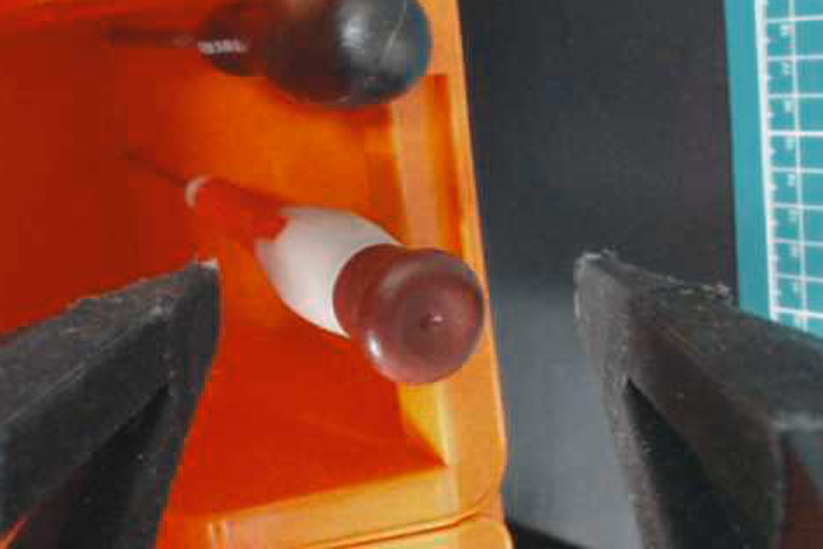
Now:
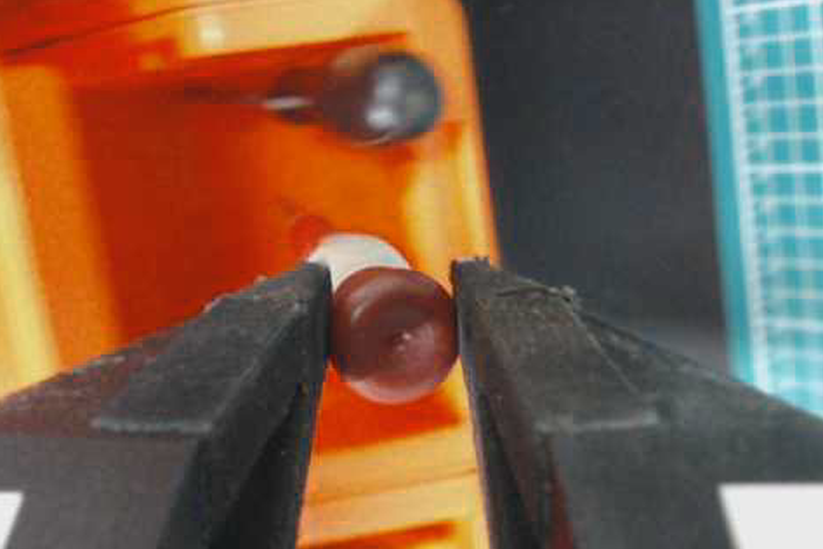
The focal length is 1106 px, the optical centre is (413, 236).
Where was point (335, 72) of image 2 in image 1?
[286, 5]
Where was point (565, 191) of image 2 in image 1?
[554, 155]
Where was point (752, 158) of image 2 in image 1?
[778, 122]
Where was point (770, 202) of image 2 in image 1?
[796, 174]
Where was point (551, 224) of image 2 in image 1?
[536, 192]
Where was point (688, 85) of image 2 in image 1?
[704, 35]
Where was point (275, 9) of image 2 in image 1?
out of view
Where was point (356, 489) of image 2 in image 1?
[309, 544]
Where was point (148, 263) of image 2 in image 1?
[67, 235]
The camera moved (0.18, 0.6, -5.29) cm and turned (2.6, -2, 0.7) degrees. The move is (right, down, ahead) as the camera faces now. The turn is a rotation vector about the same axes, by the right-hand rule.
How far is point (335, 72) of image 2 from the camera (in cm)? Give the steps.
Same point in image 1: (286, 5)
Lens distortion: small
Without the rotation = (286, 5) rotated by (-2.6, 2, -0.7) degrees = (323, 59)
Shift in y = 59 - 72 = -13 px
Pixels from centre = 59 - 236 = -177 px
Depth = (focal length * move down - pixels from centre * move ahead) / shift = (1106 * 0.6 - (-177) * (-5.29)) / (-13) = (663.6 - 936.33) / (-13) = -272.73 / (-13) = 21.0 cm
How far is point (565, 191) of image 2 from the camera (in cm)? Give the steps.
Same point in image 1: (554, 155)
Lens distortion: small
Without the rotation = (554, 155) rotated by (-2.6, 2, -0.7) degrees = (592, 203)
Shift in x = 592 - 565 = 27 px
Pixels from centre = 592 - 413 = 179 px
Depth = (focal length * move right - pixels from centre * move ahead) / shift = (1106 * 0.18 - 179 * (-5.29)) / 27 = (199.08 - (-946.91)) / 27 = 1145.99 / 27 = 42.4 cm
